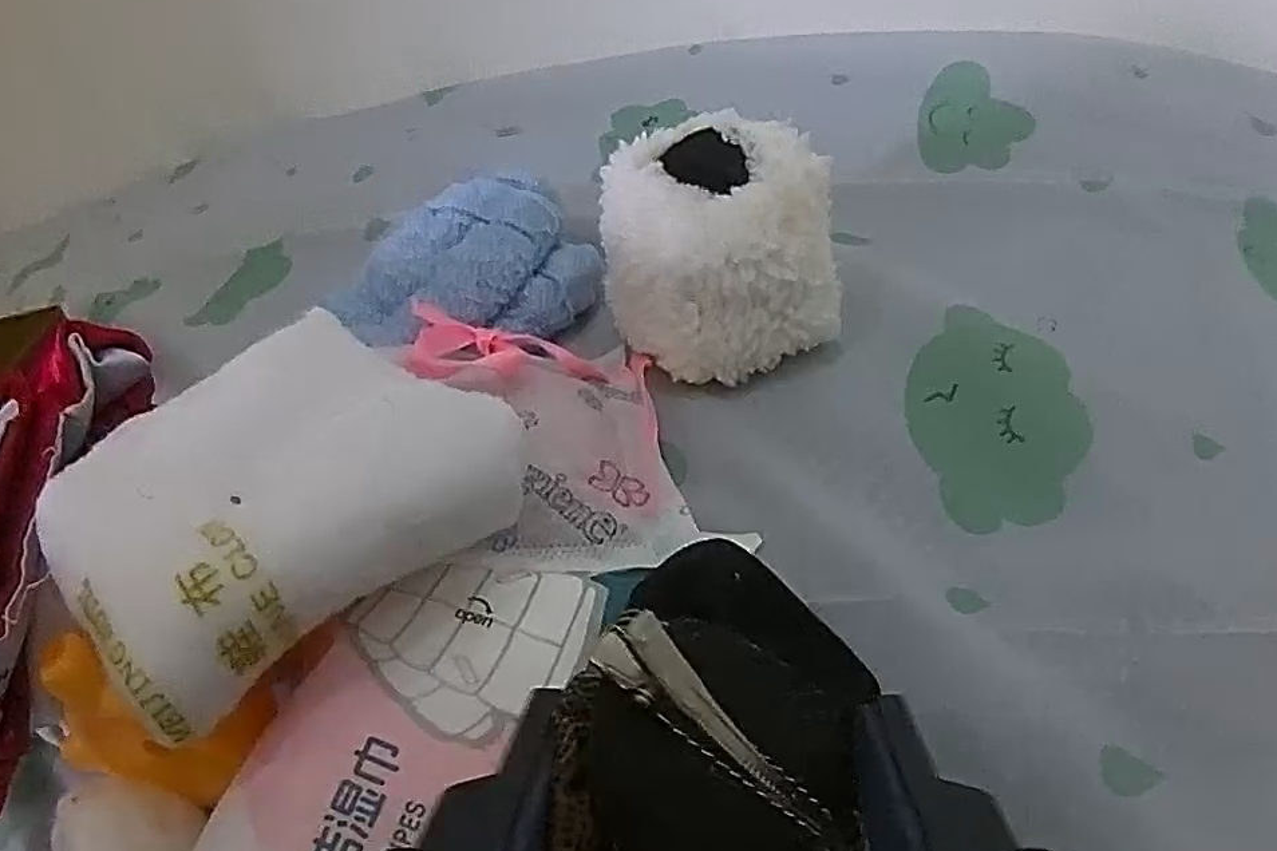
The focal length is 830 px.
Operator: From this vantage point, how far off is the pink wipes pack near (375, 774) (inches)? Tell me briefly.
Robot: 4.6 in or so.
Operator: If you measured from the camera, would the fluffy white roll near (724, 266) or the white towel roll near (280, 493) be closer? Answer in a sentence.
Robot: I'd say the white towel roll.
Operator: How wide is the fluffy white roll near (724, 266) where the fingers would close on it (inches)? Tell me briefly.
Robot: Looks like 2.2 in.
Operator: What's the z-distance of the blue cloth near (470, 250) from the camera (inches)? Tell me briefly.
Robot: About 8.6 in.
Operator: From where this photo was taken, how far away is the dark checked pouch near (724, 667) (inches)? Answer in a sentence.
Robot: It's about 4.1 in away.
